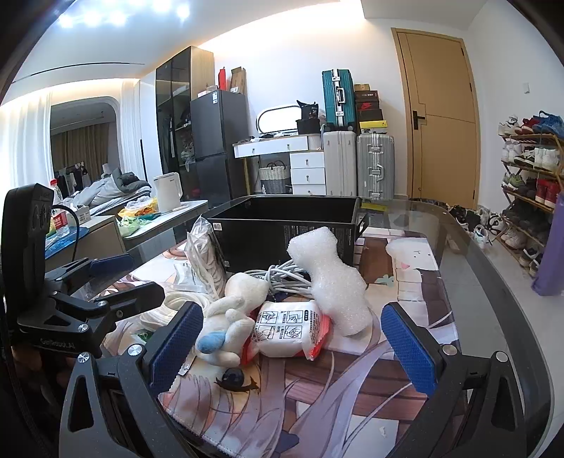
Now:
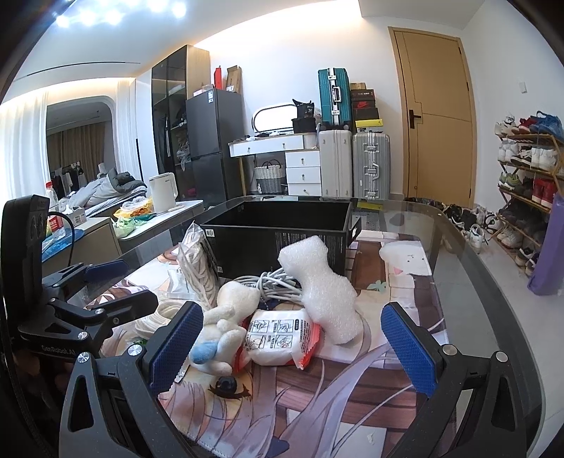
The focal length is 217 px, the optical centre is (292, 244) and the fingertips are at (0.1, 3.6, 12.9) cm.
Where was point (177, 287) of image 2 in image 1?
[183, 280]
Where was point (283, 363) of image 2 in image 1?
[293, 355]
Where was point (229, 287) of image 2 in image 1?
[238, 278]
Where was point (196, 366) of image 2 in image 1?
[203, 356]
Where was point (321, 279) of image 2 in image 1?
[331, 269]
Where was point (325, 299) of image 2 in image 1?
[335, 289]
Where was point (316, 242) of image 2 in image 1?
[325, 233]
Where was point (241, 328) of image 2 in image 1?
[249, 318]
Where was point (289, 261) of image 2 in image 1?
[299, 251]
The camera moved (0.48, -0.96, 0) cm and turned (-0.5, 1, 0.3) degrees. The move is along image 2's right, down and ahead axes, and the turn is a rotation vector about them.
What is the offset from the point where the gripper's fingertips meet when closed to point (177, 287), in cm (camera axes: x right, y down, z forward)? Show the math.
In image 1: (183, 280)
Lens distortion: too large to triangulate
Depth ≈ 21.2 cm
Right of the camera ≈ -12.8 cm
Down from the camera ≈ 4.7 cm
Offset = (right, down, depth) − fingertips = (-12.8, 4.7, 21.2) − (0.1, 3.6, 12.9) = (-12.9, 1.1, 8.3) cm
Between the fingers? no
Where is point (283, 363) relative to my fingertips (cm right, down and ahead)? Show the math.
In image 1: (293, 355)
Lens distortion: too large to triangulate
Depth ≈ 14.8 cm
Right of the camera ≈ -0.7 cm
Down from the camera ≈ 9.1 cm
Offset = (right, down, depth) − fingertips = (-0.7, 9.1, 14.8) − (0.1, 3.6, 12.9) = (-0.8, 5.5, 1.9) cm
Between the fingers? no
